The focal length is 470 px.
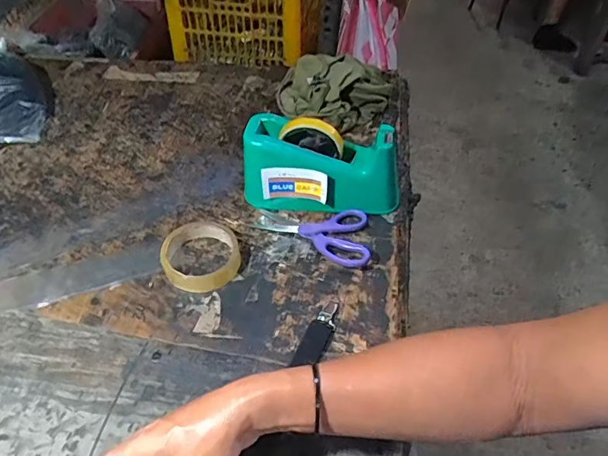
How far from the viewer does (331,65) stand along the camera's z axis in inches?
26.72

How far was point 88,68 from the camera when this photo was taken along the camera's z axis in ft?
2.785

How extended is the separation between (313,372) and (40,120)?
2.048 feet

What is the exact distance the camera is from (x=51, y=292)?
1.823 ft

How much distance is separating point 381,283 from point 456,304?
95.2 centimetres

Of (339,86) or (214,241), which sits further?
(339,86)

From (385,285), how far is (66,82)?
2.178ft

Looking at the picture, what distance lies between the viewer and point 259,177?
591 millimetres

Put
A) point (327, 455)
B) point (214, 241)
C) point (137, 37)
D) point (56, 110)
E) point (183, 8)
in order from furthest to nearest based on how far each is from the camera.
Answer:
point (137, 37) > point (183, 8) > point (56, 110) > point (214, 241) > point (327, 455)

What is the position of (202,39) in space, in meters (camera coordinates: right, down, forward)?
(-0.203, -0.378, 0.951)

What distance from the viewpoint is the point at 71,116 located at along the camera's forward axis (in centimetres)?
77.3

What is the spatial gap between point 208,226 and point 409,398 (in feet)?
1.089

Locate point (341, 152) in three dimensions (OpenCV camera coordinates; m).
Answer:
(0.046, -0.092, 0.581)

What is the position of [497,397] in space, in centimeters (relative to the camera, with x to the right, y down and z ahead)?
(14.1, 12.3, 34.6)

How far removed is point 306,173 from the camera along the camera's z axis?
0.578 m

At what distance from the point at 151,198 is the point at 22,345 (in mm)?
238

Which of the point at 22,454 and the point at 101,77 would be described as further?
the point at 101,77

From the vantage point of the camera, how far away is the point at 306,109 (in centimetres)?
69.9

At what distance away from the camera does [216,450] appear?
342 millimetres

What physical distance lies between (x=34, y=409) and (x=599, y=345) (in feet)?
1.598

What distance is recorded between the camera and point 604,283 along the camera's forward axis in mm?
1538

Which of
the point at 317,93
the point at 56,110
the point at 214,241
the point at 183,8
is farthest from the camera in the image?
the point at 183,8

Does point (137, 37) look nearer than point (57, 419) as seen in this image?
No
